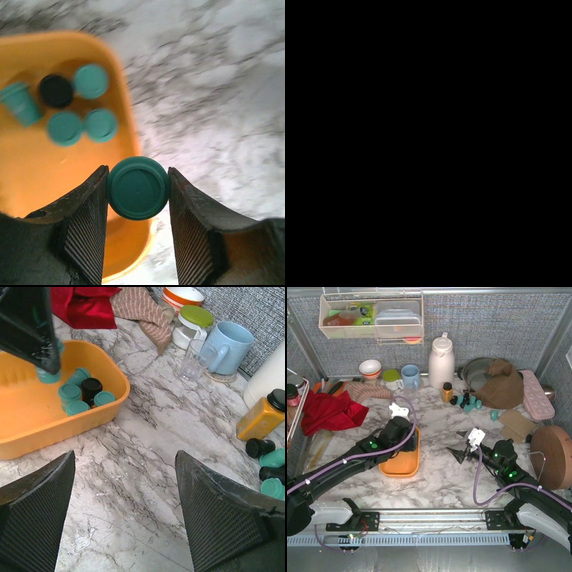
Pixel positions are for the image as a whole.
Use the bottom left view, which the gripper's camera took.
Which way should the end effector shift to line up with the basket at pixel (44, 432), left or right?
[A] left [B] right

[A] left

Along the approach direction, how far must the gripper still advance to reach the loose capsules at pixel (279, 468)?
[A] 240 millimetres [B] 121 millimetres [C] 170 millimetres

[B] 121 millimetres

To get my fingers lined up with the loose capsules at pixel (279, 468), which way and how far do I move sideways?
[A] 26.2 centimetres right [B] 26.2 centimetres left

[A] 26.2 centimetres right

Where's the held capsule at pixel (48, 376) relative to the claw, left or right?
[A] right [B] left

[B] left

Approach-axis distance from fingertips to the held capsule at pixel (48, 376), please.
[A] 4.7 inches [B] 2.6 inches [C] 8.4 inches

[A] 4.7 inches

